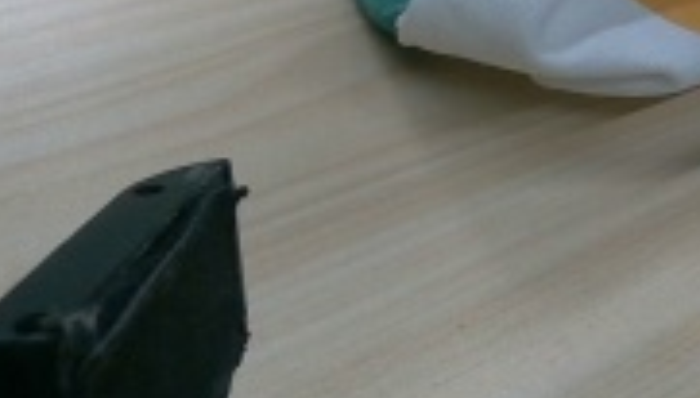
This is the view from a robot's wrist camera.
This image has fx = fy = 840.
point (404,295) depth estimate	16.7 centimetres
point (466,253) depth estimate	17.4 centimetres
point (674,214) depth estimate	18.5 centimetres
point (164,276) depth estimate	8.2 centimetres
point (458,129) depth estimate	19.6 centimetres
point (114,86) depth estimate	19.8 centimetres
